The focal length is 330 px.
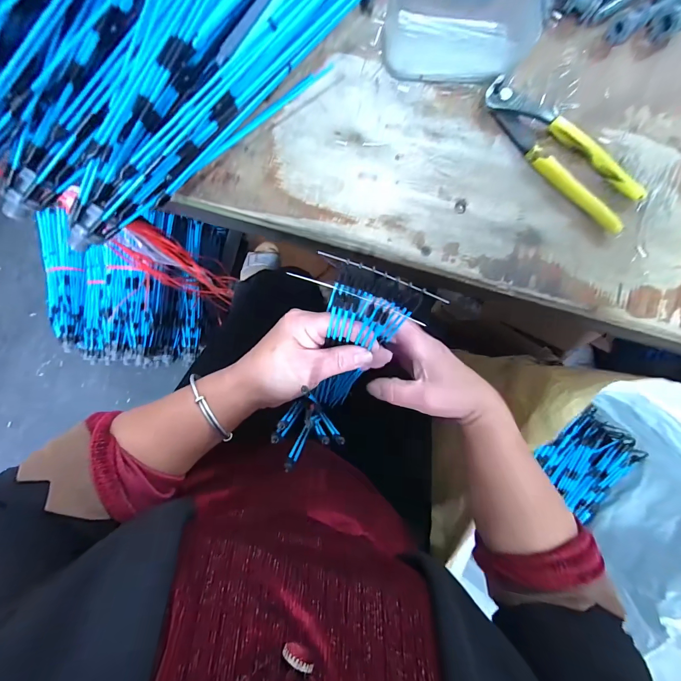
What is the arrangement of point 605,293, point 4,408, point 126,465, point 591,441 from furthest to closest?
point 4,408, point 591,441, point 605,293, point 126,465

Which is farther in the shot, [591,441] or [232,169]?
[591,441]

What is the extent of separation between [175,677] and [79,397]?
3.856 ft

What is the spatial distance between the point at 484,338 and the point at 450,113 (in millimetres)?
756

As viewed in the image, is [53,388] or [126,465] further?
[53,388]

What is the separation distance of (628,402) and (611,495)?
207mm

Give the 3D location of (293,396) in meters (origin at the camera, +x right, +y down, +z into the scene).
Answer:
(-0.036, 0.043, 0.254)

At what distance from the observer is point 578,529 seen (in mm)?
278

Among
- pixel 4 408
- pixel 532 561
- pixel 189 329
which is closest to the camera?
pixel 532 561

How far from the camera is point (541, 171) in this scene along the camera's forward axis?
28.8 centimetres

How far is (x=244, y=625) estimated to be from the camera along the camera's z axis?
15.2 centimetres

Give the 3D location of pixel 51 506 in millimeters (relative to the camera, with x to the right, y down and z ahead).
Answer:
(-187, 107, 213)

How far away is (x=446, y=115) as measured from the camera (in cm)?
28.8

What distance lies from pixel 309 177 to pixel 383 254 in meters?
0.089

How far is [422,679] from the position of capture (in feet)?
0.514

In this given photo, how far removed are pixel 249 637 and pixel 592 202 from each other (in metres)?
0.390

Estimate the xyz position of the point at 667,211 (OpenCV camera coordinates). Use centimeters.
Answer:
(30.3, -11.9, 30.5)

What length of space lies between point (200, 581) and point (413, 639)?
0.113 m

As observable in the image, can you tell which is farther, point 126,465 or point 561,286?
point 561,286

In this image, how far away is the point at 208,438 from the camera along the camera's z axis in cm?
25.9

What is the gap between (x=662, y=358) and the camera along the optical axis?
662 millimetres

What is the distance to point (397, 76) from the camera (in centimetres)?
28.4

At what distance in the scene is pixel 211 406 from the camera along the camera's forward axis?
25.1 cm
